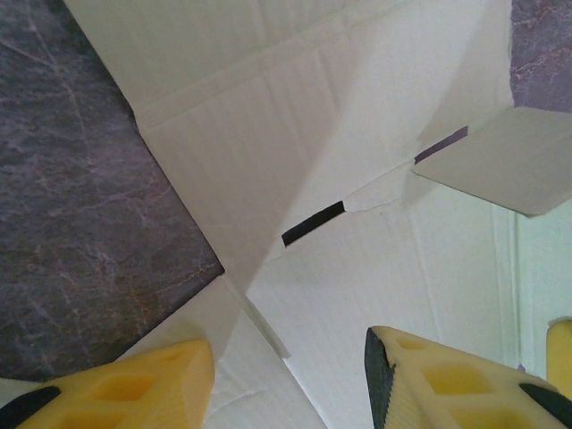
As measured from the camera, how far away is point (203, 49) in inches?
2.97

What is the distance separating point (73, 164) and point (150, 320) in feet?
0.135

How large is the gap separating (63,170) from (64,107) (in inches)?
0.46

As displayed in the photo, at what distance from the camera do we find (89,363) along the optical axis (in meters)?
0.081

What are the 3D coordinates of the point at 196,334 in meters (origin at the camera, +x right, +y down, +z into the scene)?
(-0.023, 0.032, 0.093)

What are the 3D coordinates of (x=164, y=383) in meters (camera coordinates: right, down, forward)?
(-0.022, 0.032, 0.066)

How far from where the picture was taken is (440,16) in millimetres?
107

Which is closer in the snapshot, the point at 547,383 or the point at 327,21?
the point at 547,383

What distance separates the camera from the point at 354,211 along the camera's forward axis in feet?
0.371

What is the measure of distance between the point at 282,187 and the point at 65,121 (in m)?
0.053

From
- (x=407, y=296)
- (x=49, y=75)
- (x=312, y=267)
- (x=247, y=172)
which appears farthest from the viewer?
(x=407, y=296)

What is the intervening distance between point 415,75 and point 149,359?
0.108 metres

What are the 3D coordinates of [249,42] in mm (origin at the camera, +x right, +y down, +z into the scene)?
(-7, -40, 81)

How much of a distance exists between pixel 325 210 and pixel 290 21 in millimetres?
52

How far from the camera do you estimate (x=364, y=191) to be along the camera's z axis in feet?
0.370

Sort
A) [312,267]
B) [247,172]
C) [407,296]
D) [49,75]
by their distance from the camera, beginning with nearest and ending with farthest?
[49,75]
[247,172]
[312,267]
[407,296]

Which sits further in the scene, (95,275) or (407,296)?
(407,296)

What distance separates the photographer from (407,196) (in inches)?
4.77

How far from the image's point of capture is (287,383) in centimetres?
11.9

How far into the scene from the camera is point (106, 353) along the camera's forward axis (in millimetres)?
82

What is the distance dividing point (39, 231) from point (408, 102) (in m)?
0.105

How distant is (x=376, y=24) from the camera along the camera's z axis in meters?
0.097
